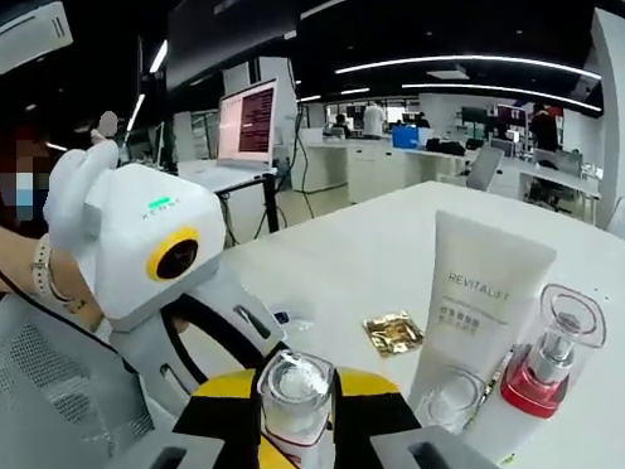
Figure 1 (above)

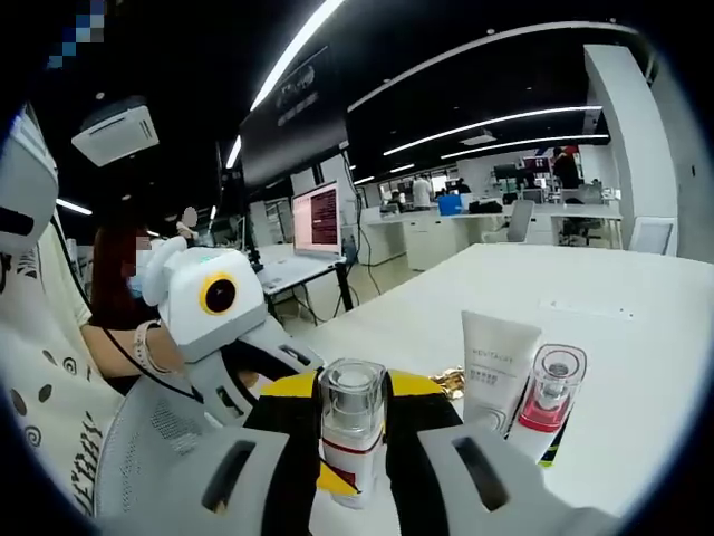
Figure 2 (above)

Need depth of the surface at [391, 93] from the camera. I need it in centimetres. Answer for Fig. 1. 494.9 cm or so.
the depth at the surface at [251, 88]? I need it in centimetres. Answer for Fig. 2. Maybe 198.1 cm.
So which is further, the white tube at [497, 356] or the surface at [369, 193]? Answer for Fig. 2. The surface at [369, 193] is more distant.
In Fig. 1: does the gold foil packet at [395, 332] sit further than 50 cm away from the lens no
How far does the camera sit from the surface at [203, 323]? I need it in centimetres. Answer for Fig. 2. About 12.1 cm.
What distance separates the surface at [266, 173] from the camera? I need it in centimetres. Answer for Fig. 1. The depth is 62.3 cm.
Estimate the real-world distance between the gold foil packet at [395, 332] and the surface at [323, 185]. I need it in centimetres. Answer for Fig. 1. That's roughly 368.9 cm.
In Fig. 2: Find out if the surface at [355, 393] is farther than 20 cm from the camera no
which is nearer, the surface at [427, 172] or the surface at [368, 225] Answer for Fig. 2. That's the surface at [368, 225].
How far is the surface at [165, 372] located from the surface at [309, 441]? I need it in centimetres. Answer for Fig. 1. 8.0 cm
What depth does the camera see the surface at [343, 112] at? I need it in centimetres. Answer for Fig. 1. I'd say 489.2 cm.
